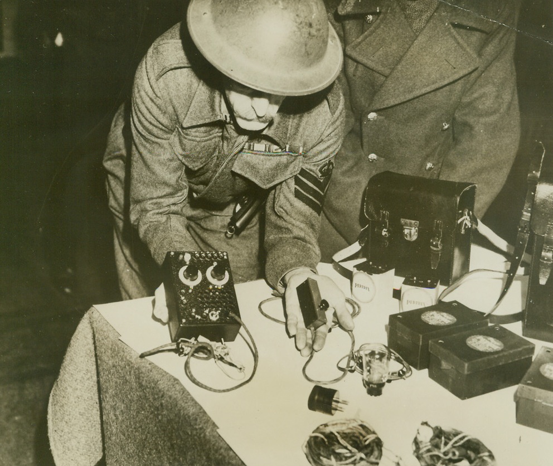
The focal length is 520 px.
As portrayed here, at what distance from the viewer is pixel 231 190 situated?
151 cm

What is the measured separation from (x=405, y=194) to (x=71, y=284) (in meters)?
2.28

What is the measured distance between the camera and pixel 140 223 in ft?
4.25

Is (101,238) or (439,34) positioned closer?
(439,34)

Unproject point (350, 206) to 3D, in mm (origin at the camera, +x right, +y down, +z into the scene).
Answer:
(253, -91, 1774)

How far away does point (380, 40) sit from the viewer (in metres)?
1.61

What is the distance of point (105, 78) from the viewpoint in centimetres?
345

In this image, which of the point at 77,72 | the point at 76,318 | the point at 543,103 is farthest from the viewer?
the point at 77,72

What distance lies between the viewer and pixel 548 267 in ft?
3.31

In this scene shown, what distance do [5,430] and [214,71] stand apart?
1566 millimetres

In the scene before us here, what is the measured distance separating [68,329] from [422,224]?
6.61 feet

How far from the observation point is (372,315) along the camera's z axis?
115cm

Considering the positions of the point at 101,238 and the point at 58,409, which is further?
the point at 101,238

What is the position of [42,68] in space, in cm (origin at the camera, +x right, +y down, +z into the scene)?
(-167, -117, 369)

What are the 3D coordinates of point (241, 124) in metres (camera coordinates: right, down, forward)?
(-0.08, -0.25, 1.21)

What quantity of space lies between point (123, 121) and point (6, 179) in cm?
276

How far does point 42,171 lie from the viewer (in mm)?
3859

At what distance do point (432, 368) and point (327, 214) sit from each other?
102 centimetres

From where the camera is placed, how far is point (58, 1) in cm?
325

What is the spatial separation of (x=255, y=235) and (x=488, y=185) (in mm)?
796

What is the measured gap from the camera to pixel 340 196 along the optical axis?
178 cm

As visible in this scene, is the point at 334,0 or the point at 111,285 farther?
the point at 111,285

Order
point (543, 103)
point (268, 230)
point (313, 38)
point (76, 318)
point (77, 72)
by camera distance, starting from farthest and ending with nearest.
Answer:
point (77, 72) → point (76, 318) → point (543, 103) → point (268, 230) → point (313, 38)
